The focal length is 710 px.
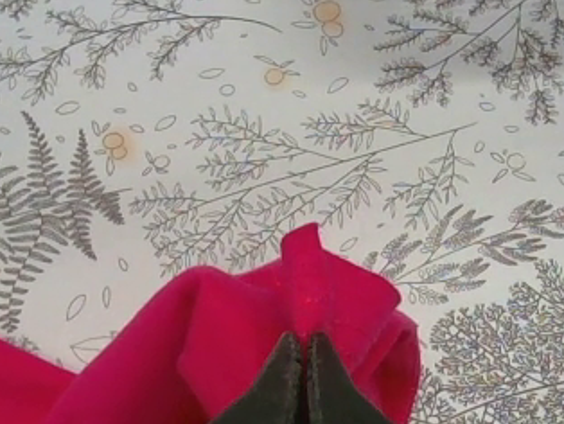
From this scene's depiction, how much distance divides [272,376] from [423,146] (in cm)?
22.0

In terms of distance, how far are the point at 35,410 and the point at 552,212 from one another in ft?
0.760

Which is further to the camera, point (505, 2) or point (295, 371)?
point (505, 2)

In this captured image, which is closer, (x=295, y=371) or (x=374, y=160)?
(x=295, y=371)

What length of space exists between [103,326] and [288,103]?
127mm

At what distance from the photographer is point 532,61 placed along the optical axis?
12.99 inches

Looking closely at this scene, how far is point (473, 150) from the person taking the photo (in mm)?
316

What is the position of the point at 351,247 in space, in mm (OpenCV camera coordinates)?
(30, 15, 303)

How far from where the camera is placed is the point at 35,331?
294 mm

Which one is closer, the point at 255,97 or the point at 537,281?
the point at 537,281

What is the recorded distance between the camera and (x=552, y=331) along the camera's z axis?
28.9 centimetres

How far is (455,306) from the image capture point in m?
0.294

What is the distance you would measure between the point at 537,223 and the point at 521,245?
0.042ft

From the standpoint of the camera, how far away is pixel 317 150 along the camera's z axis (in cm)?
31.7

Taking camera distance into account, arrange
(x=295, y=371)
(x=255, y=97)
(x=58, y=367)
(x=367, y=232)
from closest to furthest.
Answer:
(x=295, y=371)
(x=58, y=367)
(x=367, y=232)
(x=255, y=97)

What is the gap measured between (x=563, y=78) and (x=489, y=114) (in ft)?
0.133

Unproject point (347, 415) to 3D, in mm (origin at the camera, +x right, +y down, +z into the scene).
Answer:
(9, 28, 96)

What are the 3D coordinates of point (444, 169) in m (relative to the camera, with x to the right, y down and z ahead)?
(0.073, -0.019, 0.313)

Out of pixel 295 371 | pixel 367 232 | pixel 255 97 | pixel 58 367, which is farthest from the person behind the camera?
pixel 255 97

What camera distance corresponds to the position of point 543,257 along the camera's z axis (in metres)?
0.300

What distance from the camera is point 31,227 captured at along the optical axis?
30.8 centimetres

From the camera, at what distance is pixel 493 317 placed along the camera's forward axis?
292 millimetres

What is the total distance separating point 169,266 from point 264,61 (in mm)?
105
